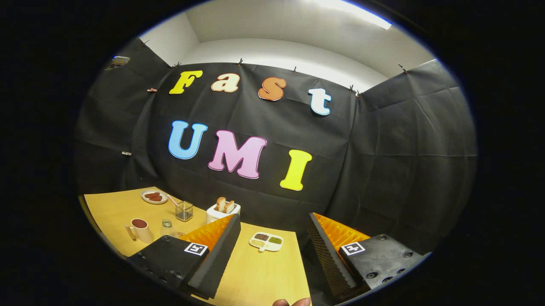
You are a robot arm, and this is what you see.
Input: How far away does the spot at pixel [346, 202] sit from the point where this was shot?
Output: around 89.2 centimeters
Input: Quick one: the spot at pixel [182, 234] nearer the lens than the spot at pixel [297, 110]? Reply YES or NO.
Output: YES
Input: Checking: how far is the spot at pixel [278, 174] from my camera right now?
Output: around 91.5 centimeters
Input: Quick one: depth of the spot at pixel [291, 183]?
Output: around 91.8 centimeters
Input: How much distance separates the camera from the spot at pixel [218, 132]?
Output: around 89.6 centimeters
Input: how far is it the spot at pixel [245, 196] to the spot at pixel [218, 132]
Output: around 53.2 centimeters
